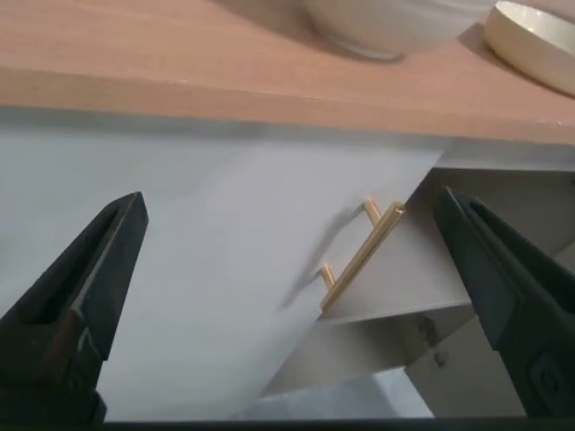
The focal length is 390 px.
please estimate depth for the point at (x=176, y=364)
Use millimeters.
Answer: 467
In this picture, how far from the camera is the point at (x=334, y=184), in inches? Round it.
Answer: 12
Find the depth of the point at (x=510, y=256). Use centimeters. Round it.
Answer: 10
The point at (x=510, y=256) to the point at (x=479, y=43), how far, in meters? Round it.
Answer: 0.33
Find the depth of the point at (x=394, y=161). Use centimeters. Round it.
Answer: 30
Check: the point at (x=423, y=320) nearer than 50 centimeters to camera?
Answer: nope
